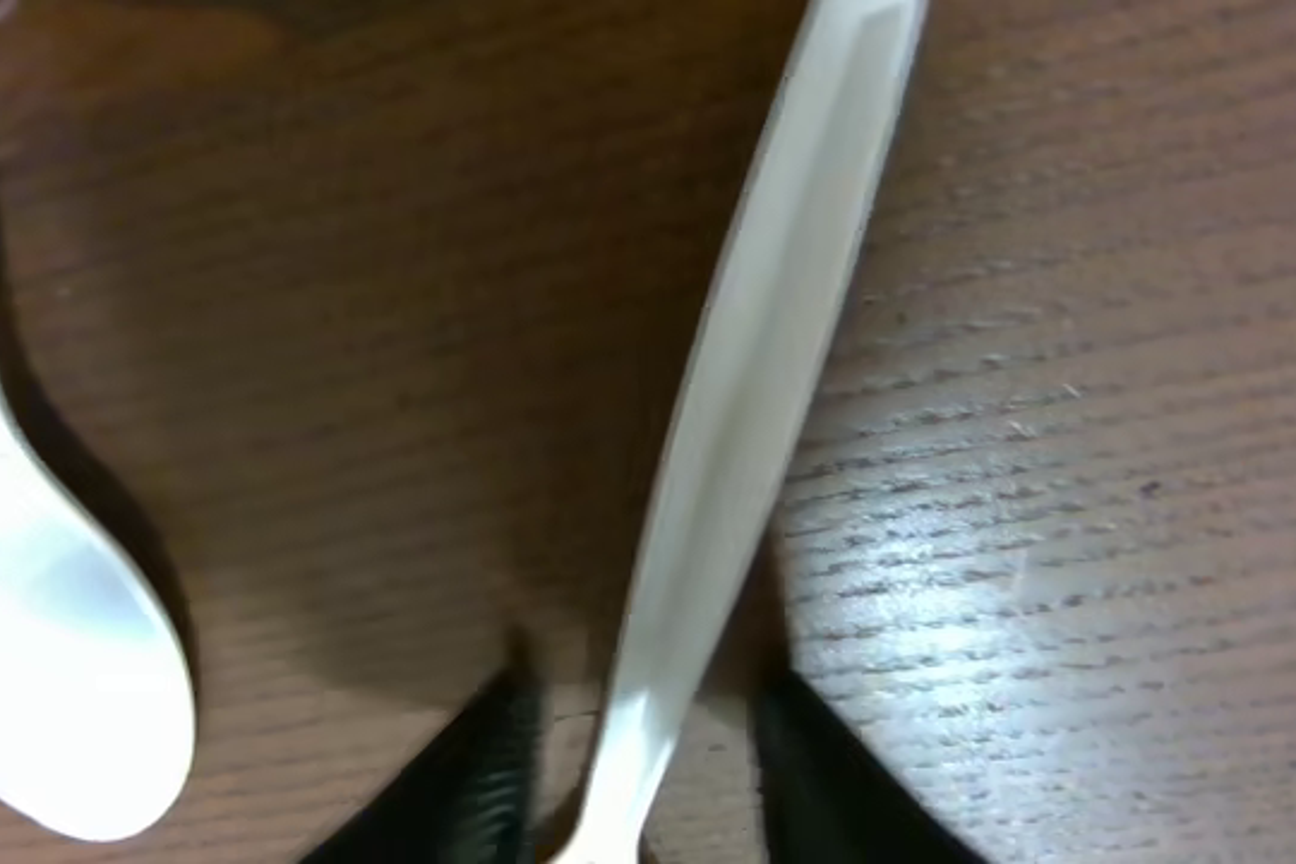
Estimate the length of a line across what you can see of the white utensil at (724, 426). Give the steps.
Real size ~ 1.3 cm
Opposite edges: (675, 411), (794, 449)
Apparent size = sqrt((794 - 675)**2 + (449 - 411)**2) = 125 px
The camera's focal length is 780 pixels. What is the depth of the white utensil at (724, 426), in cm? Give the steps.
Distance from the camera = focal length * real size / apparent size = 780 * 1.3 / 125 = 8.1 cm
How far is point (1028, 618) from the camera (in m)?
0.09
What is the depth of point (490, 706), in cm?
8.1
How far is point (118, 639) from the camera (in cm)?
9.1
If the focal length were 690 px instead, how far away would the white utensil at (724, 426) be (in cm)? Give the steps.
Distance from the camera = focal length * real size / apparent size = 690 * 1.3 / 125 = 7.2 cm
